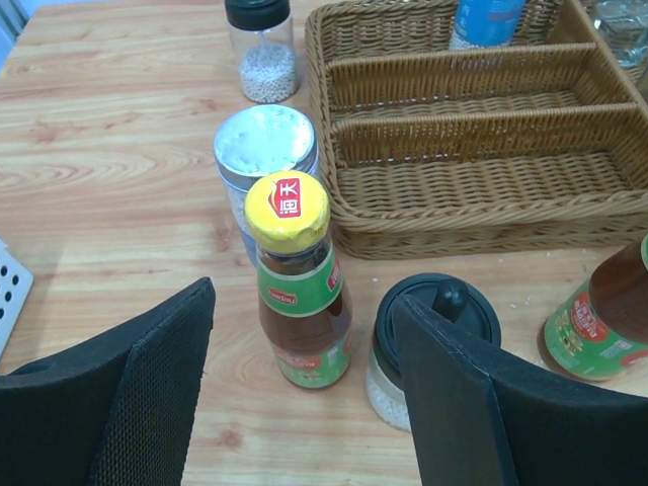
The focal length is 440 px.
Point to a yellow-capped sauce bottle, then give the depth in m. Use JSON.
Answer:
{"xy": [301, 289], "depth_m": 0.190}

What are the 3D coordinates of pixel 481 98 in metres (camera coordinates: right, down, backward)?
(0.161, -0.148, -0.458)

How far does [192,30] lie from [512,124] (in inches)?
16.57

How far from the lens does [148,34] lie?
56.4 cm

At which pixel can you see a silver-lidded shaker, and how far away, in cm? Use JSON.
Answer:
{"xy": [265, 152], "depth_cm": 23.5}

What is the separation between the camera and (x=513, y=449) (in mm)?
68

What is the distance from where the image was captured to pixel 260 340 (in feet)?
1.097

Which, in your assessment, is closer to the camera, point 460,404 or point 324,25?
point 460,404

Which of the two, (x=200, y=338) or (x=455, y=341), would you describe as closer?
(x=455, y=341)

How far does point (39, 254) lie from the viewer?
38.5 centimetres

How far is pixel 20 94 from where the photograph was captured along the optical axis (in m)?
0.510

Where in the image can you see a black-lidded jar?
[474,322]

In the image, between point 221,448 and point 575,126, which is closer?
point 221,448

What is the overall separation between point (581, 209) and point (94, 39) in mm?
599

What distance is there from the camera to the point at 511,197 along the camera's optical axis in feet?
1.273

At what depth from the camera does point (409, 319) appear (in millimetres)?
129

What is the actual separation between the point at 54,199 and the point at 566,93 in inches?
20.85

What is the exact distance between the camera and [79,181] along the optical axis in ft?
1.412

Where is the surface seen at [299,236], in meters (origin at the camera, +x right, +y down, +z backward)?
(-0.009, -0.002, -0.161)

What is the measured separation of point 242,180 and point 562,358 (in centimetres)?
23.8
